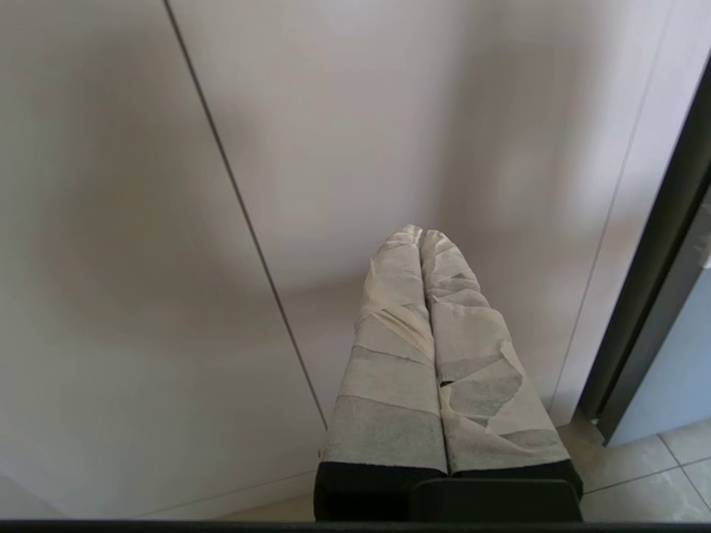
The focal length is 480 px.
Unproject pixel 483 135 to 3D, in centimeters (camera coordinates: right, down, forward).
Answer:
(13.7, -14.1, 51.3)

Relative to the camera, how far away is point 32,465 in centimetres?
75.6

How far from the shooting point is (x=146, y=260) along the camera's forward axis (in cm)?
53.2

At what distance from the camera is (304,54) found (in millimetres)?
416

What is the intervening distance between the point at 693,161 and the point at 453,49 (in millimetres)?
383

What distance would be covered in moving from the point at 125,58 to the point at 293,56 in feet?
0.436

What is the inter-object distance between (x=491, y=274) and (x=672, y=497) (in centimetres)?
75.6

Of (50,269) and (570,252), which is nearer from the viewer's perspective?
(50,269)

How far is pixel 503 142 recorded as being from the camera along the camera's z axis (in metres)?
0.525

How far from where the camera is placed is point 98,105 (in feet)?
1.348

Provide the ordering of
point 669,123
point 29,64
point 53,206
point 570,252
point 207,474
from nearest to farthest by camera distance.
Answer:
point 29,64 → point 53,206 → point 669,123 → point 570,252 → point 207,474

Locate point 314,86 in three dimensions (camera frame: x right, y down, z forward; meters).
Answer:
(-0.037, -0.162, 0.438)

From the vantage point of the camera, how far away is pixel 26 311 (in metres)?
0.545

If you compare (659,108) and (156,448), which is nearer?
(659,108)

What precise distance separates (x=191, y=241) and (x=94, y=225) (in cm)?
9.2

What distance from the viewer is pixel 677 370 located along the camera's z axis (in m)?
0.838

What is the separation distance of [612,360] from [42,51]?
97.3cm

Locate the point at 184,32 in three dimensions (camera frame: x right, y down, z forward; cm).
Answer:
(-13.5, -18.5, 38.6)

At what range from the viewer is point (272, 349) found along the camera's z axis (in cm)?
68.8

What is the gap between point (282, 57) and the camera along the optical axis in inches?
16.32

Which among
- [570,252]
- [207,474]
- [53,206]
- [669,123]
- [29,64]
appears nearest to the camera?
[29,64]

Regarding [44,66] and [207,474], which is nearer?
[44,66]

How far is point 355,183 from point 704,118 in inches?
17.20
